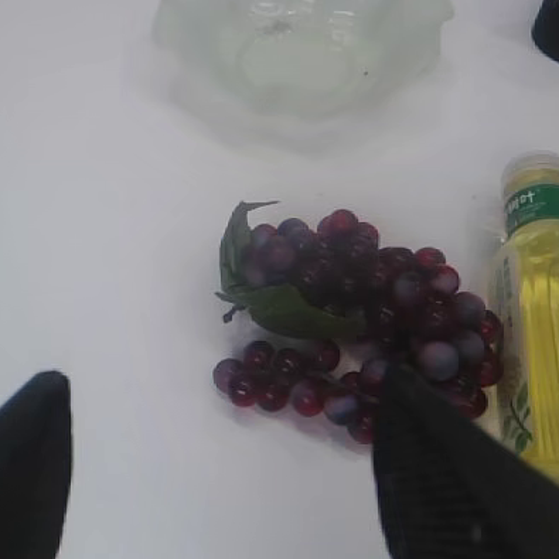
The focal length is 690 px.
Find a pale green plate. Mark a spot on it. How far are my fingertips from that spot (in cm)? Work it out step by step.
Where the fingertips would meet: at (223, 419), depth ~ 12.0 cm
Pale green plate: at (302, 4), depth ~ 58.7 cm
Ahead = object depth - fingertip depth = 58.7 - 12.0 = 46.7 cm
Right of the fingertips ~ 7.5 cm
Down from the fingertips ~ -22.6 cm
Distance = sqrt(ahead**2 + right**2 + down**2) = sqrt(46.7**2 + 7.5**2 + (-22.6)**2) = 52.4 cm
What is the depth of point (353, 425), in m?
0.351
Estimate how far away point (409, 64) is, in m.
0.490
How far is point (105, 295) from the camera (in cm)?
43.6
